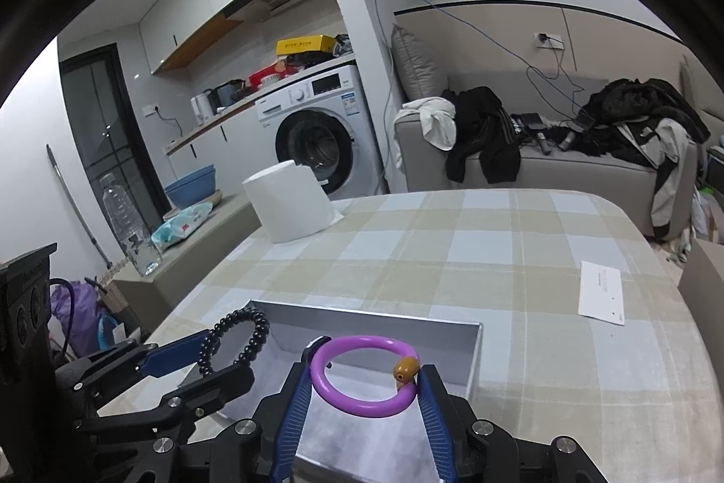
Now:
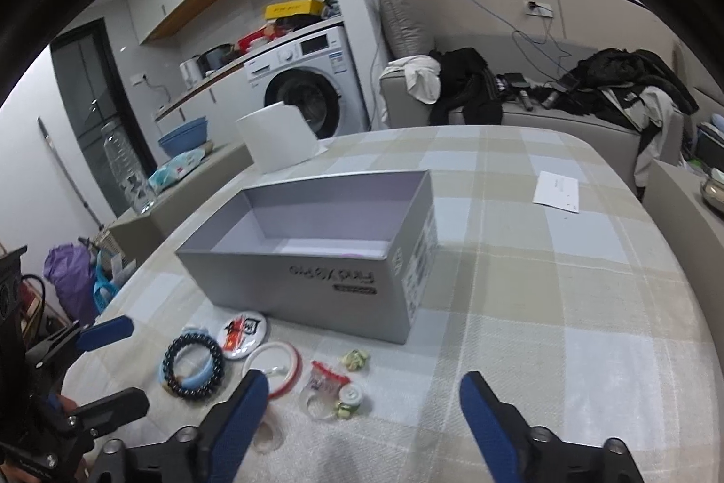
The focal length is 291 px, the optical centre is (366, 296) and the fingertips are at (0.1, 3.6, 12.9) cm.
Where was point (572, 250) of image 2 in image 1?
[618, 384]
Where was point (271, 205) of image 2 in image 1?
[290, 324]
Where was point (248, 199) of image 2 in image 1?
[262, 311]
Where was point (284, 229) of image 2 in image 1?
[305, 349]
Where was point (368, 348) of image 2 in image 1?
out of view
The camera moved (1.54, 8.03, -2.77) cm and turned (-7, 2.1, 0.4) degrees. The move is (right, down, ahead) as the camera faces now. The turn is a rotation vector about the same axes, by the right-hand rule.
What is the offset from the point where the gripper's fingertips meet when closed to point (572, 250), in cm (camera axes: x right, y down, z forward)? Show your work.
In image 1: (618, 384)
Lens distortion: too large to triangulate
Depth by eye ≈ 18.6 cm
Right of the camera ≈ 16.4 cm
Down from the camera ≈ -3.6 cm
From the fingertips = (right, down, depth) − fingertips = (16.4, -3.6, 18.6) − (0.1, 3.6, 12.9) = (16.3, -7.2, 5.7) cm
Between the fingers? no
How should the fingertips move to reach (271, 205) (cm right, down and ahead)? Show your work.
In image 1: (290, 324)
Lens distortion: too large to triangulate
Depth by eye ≈ 25.4 cm
Right of the camera ≈ -9.0 cm
Down from the camera ≈ -8.6 cm
From the fingertips = (right, down, depth) − fingertips = (-9.0, -8.6, 25.4) − (0.1, 3.6, 12.9) = (-9.1, -12.2, 12.5) cm
Between the fingers? no
